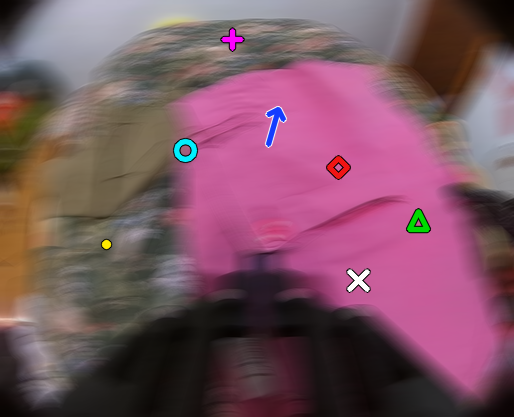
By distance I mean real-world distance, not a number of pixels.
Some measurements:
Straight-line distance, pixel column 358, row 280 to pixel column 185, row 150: 6.5 inches.
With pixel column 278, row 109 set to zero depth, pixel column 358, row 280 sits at -2.0 inches.
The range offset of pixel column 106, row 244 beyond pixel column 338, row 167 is 1.8 inches.
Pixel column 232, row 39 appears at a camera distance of 13.7 inches.
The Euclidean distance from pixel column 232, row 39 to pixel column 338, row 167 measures 17.4 inches.
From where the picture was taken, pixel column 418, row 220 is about 5.4 inches away.
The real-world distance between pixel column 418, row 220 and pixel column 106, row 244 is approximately 13.8 inches.
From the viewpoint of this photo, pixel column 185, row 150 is 5.9 inches away.
